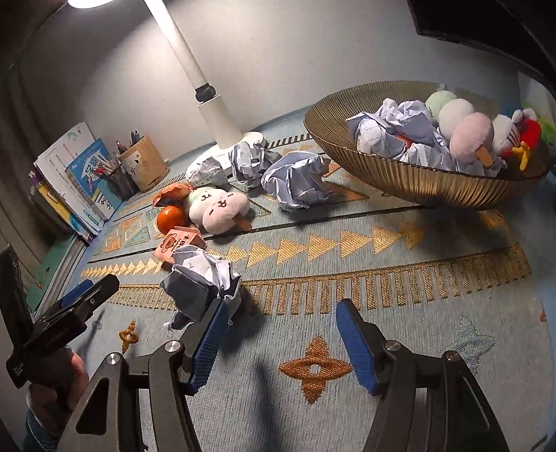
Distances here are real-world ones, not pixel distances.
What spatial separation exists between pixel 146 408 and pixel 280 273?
6.97 inches

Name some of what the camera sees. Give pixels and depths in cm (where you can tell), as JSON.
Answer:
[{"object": "plush dango skewer", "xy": [218, 207], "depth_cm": 21.8}, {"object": "ribbed gold bowl", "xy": [419, 180], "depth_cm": 10.5}, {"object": "pink box", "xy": [175, 244]}]

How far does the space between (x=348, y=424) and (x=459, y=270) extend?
0.13 meters

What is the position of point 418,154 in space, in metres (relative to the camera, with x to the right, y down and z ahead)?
(0.120, -0.064, 0.153)

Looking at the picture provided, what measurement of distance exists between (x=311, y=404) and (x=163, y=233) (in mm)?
251

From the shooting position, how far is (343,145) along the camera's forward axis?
23.6 cm

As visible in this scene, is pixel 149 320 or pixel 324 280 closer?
pixel 324 280

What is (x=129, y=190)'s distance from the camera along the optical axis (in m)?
0.51

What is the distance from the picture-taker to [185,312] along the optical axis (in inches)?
4.94

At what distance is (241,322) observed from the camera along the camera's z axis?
0.15m

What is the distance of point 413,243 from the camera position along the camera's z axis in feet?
0.48

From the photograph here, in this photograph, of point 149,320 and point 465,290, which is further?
point 149,320

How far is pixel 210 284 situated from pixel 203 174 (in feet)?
0.59

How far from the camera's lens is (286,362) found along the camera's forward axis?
0.12 meters

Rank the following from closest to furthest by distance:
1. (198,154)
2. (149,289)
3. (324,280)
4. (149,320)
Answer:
(324,280) < (149,320) < (149,289) < (198,154)

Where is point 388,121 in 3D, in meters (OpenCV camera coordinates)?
(0.112, -0.110, 0.184)

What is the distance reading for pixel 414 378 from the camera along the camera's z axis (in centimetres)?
4.9

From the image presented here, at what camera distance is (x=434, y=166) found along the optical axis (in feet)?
0.47
